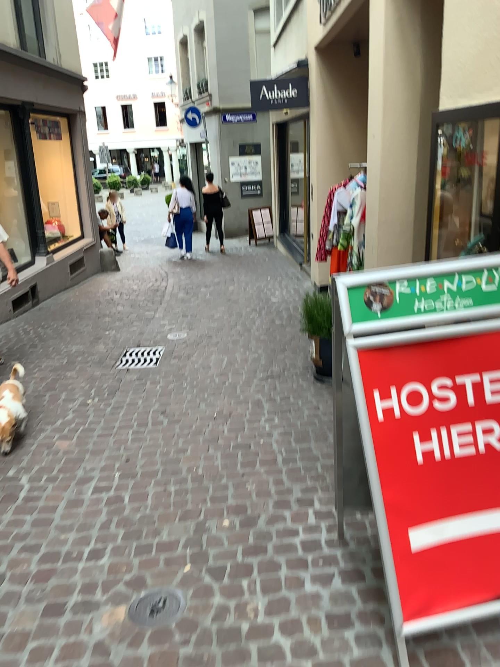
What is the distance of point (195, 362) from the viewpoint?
4.64 metres

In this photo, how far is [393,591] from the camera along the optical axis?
1.66 m

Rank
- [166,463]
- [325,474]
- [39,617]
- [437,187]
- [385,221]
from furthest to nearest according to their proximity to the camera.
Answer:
1. [385,221]
2. [166,463]
3. [325,474]
4. [437,187]
5. [39,617]

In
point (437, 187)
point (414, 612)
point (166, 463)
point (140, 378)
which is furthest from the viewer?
point (140, 378)

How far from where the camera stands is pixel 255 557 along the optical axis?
2.20 meters

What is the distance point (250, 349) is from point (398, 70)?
97.8 inches

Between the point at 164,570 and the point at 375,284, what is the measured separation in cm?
139

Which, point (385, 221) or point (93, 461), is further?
point (385, 221)

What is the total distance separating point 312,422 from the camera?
340cm

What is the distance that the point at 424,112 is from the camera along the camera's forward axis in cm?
270

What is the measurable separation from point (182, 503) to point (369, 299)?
146 cm

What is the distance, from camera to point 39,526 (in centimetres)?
253

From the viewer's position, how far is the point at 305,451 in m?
3.04

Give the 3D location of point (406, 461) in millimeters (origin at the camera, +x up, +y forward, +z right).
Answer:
(-425, 1742, 495)

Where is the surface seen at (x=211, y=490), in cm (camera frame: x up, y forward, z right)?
(-80, 271, -19)

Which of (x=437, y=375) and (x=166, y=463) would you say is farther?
(x=166, y=463)

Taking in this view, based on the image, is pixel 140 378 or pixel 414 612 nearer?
pixel 414 612

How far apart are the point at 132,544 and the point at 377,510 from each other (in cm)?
116

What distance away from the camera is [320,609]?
1888 millimetres

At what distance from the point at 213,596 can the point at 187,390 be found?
2096 mm

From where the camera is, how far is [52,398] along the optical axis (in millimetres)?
3982

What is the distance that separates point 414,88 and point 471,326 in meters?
2.21

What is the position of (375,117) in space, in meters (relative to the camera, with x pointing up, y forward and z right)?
(1.38, 3.65, 0.83)
